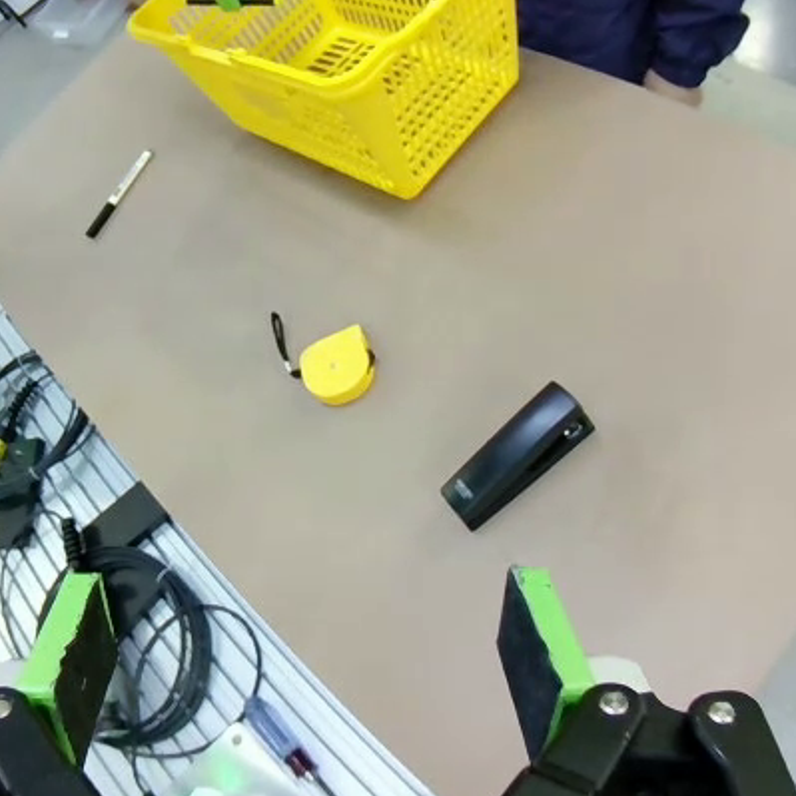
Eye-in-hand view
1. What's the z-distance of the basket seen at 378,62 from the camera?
50.1 centimeters, roughly.
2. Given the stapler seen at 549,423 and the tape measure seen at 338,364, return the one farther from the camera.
The tape measure sits farther back.
